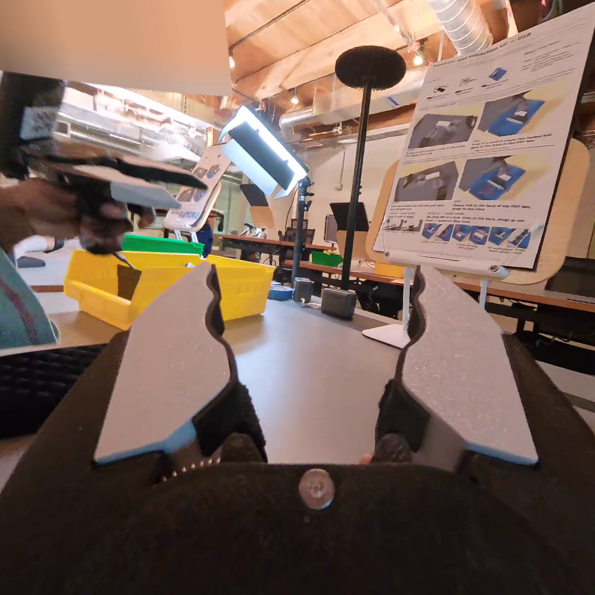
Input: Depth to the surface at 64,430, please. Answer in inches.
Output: 2.6 inches
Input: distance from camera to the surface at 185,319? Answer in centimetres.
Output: 9.4 centimetres
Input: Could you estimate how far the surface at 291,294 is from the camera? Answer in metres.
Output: 0.860 metres
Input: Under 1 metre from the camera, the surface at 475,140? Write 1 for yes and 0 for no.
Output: 1
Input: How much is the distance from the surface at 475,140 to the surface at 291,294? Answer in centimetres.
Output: 55.6 centimetres
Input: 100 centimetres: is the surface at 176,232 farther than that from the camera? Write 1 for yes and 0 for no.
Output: 1
